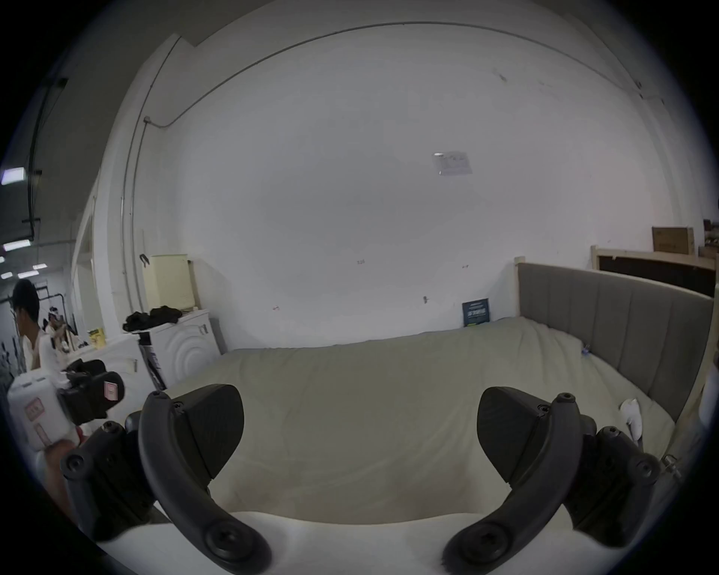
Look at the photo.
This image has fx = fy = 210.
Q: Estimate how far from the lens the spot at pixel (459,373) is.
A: Maybe 696 millimetres.
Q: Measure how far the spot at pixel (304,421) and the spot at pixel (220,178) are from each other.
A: 1853 millimetres
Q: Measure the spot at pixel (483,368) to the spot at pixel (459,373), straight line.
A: 95 millimetres or so.
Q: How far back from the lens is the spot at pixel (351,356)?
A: About 1057 millimetres.
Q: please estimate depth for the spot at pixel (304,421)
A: It's roughly 594 millimetres from the lens.
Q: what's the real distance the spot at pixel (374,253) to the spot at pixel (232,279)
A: Estimated: 1111 millimetres.
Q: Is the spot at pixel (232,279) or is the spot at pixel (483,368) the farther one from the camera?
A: The spot at pixel (232,279) is more distant.
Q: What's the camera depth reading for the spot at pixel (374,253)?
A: The camera is 1257 millimetres from the spot at pixel (374,253).
